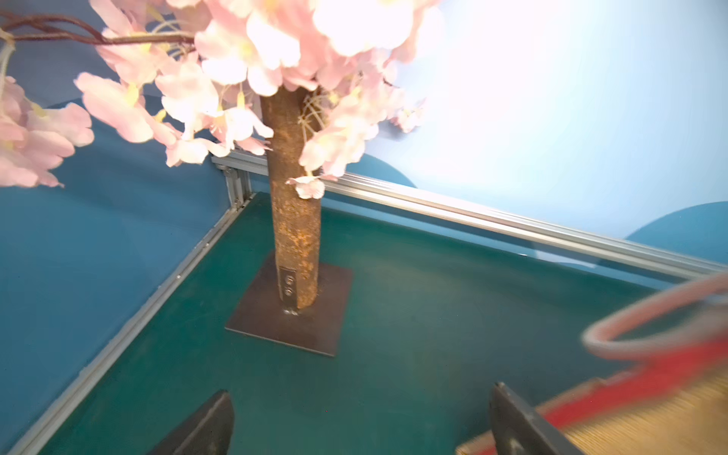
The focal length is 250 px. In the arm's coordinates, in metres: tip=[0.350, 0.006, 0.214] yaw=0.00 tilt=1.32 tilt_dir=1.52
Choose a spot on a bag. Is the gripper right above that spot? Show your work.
Bag: at (649, 417)
Going straight down, the gripper lands: below the image
Gap right in the image ≈ 0.164 m
Gap up in the image ≈ 0.005 m
Image right, in the arm's axes = (cos(yaw), sin(yaw)) = (cos(0.00), sin(0.00)) = (1.000, 0.000)
Image up, in the arm's axes = (-sin(yaw), cos(yaw)) = (0.000, 1.000)
Move = gap right × image right + gap up × image up = 0.164 × (1.000, 0.000) + 0.005 × (0.000, 1.000) = (0.164, 0.005) m
New position = tip + move = (0.350, 0.006) + (0.164, 0.005) = (0.514, 0.011) m
Distance to move = √(0.164² + 0.005²) = 0.164 m
Lined up (within 0.02 m)? 0.164 ≥ 0.02, so no
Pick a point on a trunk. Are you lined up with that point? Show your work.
Trunk: at (293, 236)
Going straight down, the gripper lands: below the image
Gap right in the image ≈ -0.053 m
Gap up in the image ≈ 0.155 m
Image right, in the arm's axes = (cos(yaw), sin(yaw)) = (cos(0.00), sin(0.00)) = (1.000, 0.000)
Image up, in the arm's axes = (-sin(yaw), cos(yaw)) = (0.000, 1.000)
Move = gap right × image right + gap up × image up = -0.053 × (1.000, 0.000) + 0.155 × (0.000, 1.000) = (-0.053, 0.155) m
New position = tip + move = (0.350, 0.006) + (-0.053, 0.155) = (0.297, 0.161) m
Distance to move = √((-0.053)² + 0.155²) = 0.164 m
Lined up (within 0.02 m)? 0.164 ≥ 0.02, so no
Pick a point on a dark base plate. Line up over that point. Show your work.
Dark base plate: at (291, 315)
Going straight down, the gripper lands: below the image
Gap right in the image ≈ -0.053 m
Gap up in the image ≈ 0.158 m
Image right, in the arm's axes = (cos(yaw), sin(yaw)) = (cos(0.00), sin(0.00)) = (1.000, 0.000)
Image up, in the arm's axes = (-sin(yaw), cos(yaw)) = (0.000, 1.000)
Move = gap right × image right + gap up × image up = -0.053 × (1.000, 0.000) + 0.158 × (0.000, 1.000) = (-0.053, 0.158) m
New position = tip + move = (0.350, 0.006) + (-0.053, 0.158) = (0.297, 0.164) m
Distance to move = √((-0.053)² + 0.158²) = 0.167 m
Lined up before the move (within 0.02 m)? 0.167 ≥ 0.02, so no
